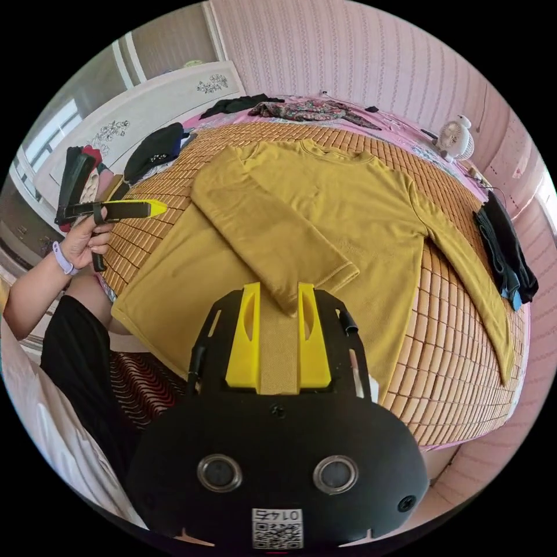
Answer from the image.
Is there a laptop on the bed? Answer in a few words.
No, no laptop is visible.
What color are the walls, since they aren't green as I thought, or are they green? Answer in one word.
Pink
which is deeper point (217, 359) or point (160, 256)
point (160, 256)
Say the depth of point (172, 336).
7.7 inches
Now determine: point (278, 174) or point (208, 163), which is farther from the camera?
point (208, 163)
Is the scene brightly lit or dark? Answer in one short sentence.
The scene is brightly lit.
When you look at this picture and think about how far things are from the camera, which would you say is nearer, point (362, 390) or the yellow long sleeve shirt at pixel (348, 214)?
point (362, 390)
